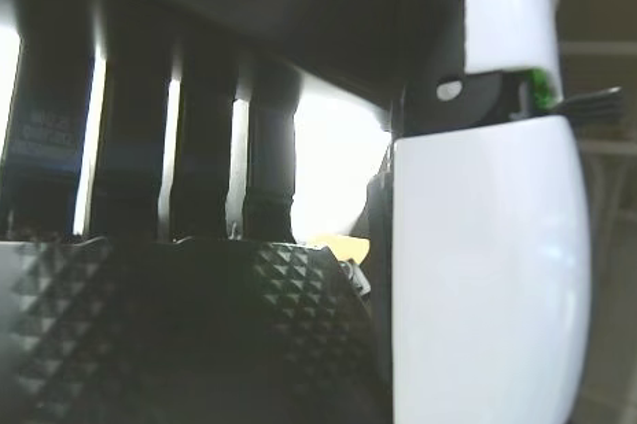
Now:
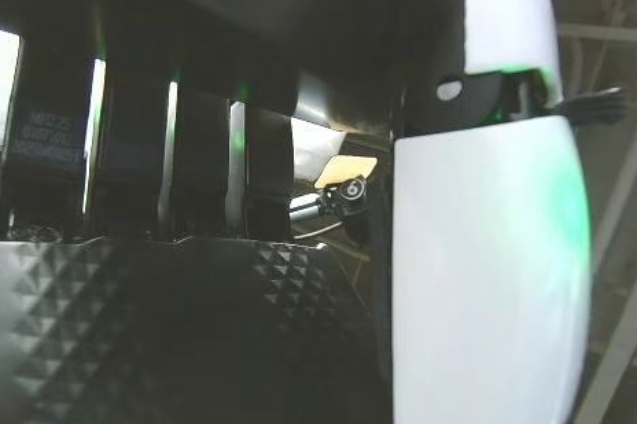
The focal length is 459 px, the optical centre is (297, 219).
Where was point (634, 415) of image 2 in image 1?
out of view
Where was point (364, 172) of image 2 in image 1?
[356, 255]
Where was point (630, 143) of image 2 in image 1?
out of view
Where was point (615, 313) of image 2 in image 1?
out of view
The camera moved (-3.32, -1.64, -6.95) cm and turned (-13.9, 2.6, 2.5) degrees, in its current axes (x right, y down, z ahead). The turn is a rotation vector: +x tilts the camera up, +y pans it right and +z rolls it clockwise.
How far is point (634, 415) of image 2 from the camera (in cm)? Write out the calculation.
Same point in image 1: out of view, so can't triangulate
Depth by eye ≈ 217.6 cm
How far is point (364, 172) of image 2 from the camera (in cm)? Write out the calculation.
Same point in image 1: (356, 255)
Lens distortion: small
Corrected for the turn = (356, 255) rotated by (13.9, -2.6, -2.5) degrees = (334, 141)
Disparity in y = 141 - 172 = -31 px
Pixels from centre = 141 - 219 = -78 px
Depth = (focal length * move down - pixels from centre * move ahead) / disparity = (459 * (-1.64) - (-78) * (-6.95)) / (-31) = (-752.76 - 542.1) / (-31) = -1294.86 / (-31) = 41.8 cm
